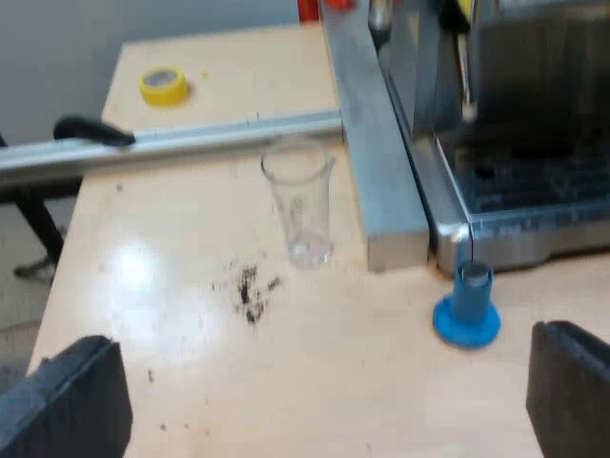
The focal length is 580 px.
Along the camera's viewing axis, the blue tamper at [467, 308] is 16 inches out.
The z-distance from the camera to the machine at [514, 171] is 19 inches.
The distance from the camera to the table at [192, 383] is 18 inches.
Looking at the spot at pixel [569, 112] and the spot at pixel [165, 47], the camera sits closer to the spot at pixel [569, 112].
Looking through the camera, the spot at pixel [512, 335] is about 18 inches away.
